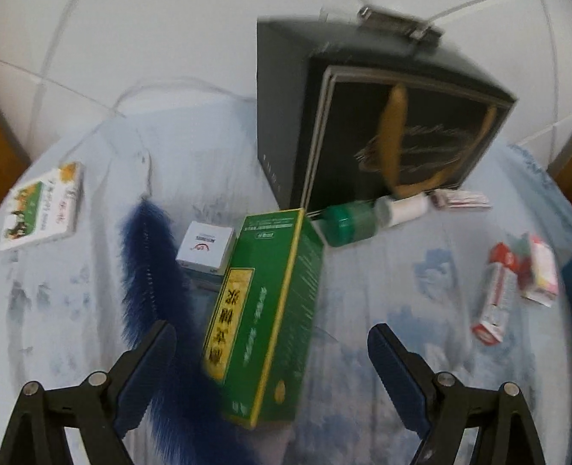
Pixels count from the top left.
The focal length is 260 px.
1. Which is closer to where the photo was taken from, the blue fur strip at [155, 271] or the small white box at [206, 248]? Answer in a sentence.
Checking the blue fur strip at [155, 271] against the small white box at [206, 248], the one with less depth is the small white box.
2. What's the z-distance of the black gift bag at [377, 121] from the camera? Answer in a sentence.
The distance between the lens and the black gift bag at [377, 121] is 175 millimeters.
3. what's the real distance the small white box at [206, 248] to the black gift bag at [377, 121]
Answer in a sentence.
In the real scene, the small white box at [206, 248] and the black gift bag at [377, 121] are separated by 156 millimeters, point to point.
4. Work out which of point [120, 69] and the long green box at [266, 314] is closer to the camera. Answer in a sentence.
Comparing point [120, 69] with the long green box at [266, 314], the nearer to the camera is the long green box at [266, 314].
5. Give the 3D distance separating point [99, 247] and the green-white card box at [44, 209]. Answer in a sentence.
The distance from point [99, 247] to the green-white card box at [44, 209] is 116 millimeters.
